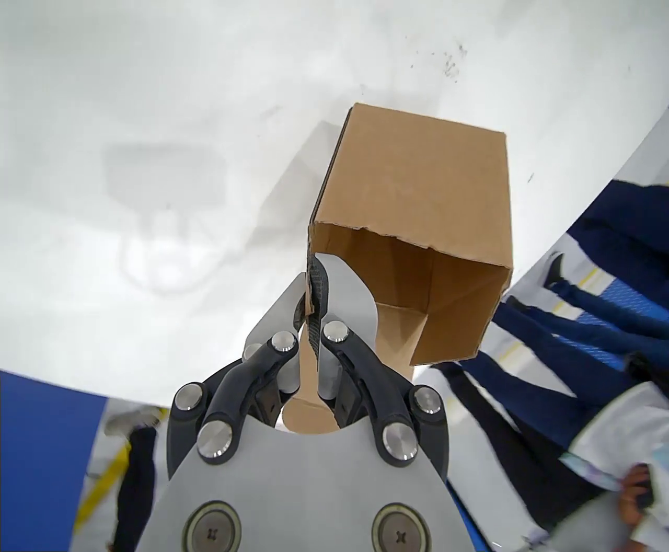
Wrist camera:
depth reading for the carton @ <418, 208>:
10.3 cm.
camera proximity the surface at <527, 483> vs the surface at <466, 169>:
The surface at <466, 169>.
d(the carton @ <418, 208>, the surface at <165, 306>):
19.7 cm.
depth at the surface at <451, 116>:
19.9 cm.
the surface at <64, 84> depth from viewpoint:
12.0 cm.
larger camera distance the surface at <293, 292> or the surface at <165, 306>:
The surface at <165, 306>.
sensor-to-surface at <411, 230> distance:
9.9 cm.
the surface at <293, 292>–the surface at <451, 116> distance:
20.6 cm.
